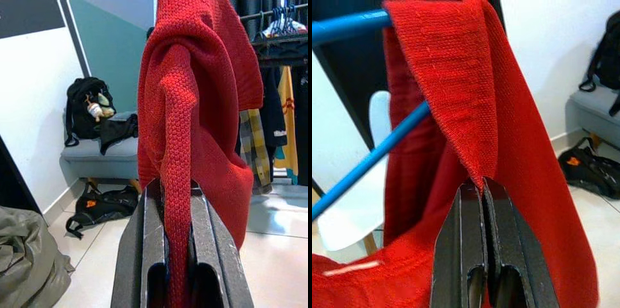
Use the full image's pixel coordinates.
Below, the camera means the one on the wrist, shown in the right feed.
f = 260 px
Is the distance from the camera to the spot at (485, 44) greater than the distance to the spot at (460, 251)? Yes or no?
yes
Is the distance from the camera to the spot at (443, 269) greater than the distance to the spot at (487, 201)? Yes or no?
no
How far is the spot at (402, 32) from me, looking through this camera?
In this image, the depth of the spot at (402, 32) is roughly 9.1 cm.
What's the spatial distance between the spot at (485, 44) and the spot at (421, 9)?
The direct distance between the spot at (485, 44) and the spot at (421, 9) works out to 2.7 cm.
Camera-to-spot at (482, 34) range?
The spot at (482, 34) sits 10.1 cm from the camera.
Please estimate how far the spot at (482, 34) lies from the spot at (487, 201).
The actual distance between the spot at (482, 34) and the spot at (487, 201) is close to 6.5 cm.
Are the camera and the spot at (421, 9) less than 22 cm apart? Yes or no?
yes
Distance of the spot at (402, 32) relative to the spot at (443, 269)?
The spot at (402, 32) lies at a distance from the spot at (443, 269) of about 7.9 cm.
